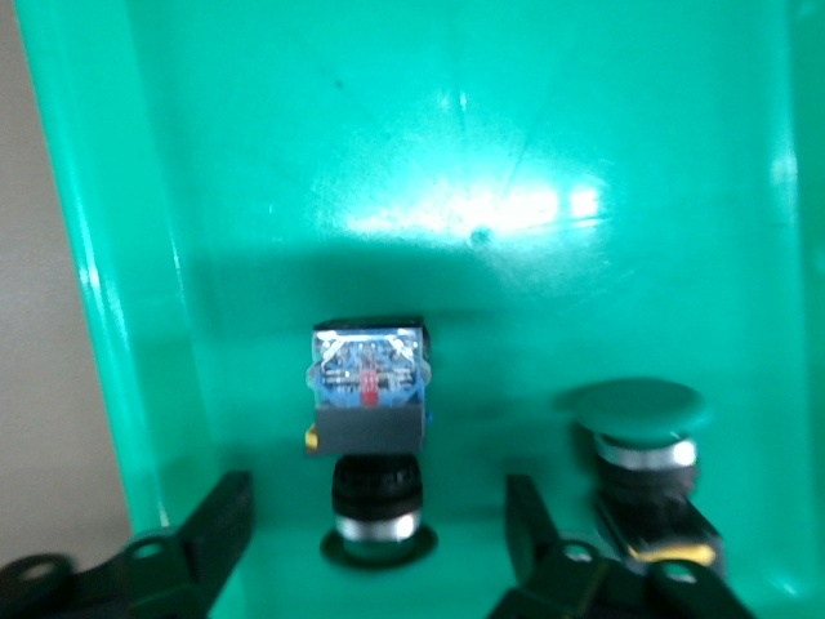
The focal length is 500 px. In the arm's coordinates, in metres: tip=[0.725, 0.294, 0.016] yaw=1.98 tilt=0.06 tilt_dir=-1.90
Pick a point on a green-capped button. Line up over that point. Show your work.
Green-capped button: at (368, 427)
Where the gripper would land: (382, 493)
Error right in the picture ≈ -0.003 m
Error up in the picture ≈ 0.025 m
Picture right, in the arm's axes = (cos(yaw), sin(yaw)) = (cos(1.98), sin(1.98)) = (-0.398, 0.917)
Picture up, in the arm's axes = (-sin(yaw), cos(yaw)) = (-0.917, -0.398)
Move = error right × picture right + error up × picture up = -0.003 × (-0.398, 0.917) + 0.025 × (-0.917, -0.398) = (-0.022, -0.013) m
New position = tip + move = (0.725, 0.294) + (-0.022, -0.013) = (0.703, 0.281) m
Distance to move = √((-0.022)² + (-0.013)²) = 0.026 m
Lined up already (within 0.02 m)? 0.026 ≥ 0.02, so no
